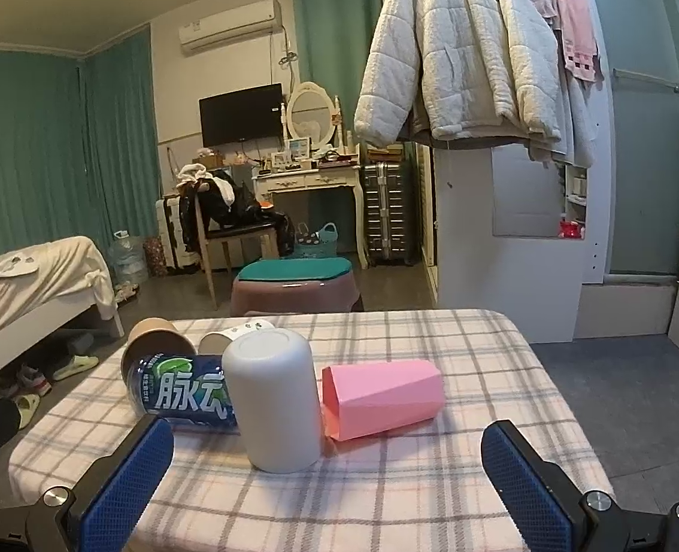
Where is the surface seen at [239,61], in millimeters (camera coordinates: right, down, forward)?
(-808, -1800, 2624)

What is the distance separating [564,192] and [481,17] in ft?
2.625

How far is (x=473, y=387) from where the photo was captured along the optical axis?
1.146 feet

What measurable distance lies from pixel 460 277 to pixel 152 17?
3540mm

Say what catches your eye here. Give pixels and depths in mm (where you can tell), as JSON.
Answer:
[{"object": "checked table", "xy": [390, 502], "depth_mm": 225}, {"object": "brown paper cup", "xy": [152, 343], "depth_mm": 353}, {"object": "blue drink bottle", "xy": [184, 399], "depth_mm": 296}, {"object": "pink faceted cup", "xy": [381, 399], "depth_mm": 274}, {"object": "white paper cup", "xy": [234, 332]}]

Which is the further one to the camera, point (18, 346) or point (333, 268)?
point (18, 346)

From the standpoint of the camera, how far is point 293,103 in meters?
2.618

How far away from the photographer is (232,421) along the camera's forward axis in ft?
1.009

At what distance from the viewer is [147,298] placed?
7.807 ft

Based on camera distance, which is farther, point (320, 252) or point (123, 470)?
point (320, 252)

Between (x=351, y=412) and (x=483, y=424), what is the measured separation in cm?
12.7

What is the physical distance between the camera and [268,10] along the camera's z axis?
2346 mm

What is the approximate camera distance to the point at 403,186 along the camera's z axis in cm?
237.6

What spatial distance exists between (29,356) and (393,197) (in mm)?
2379

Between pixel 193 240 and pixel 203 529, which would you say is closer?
pixel 203 529

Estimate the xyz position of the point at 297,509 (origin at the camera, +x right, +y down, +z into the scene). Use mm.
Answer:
(-29, 166, 225)

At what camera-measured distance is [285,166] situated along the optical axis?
102.60 inches

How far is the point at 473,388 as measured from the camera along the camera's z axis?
347 mm
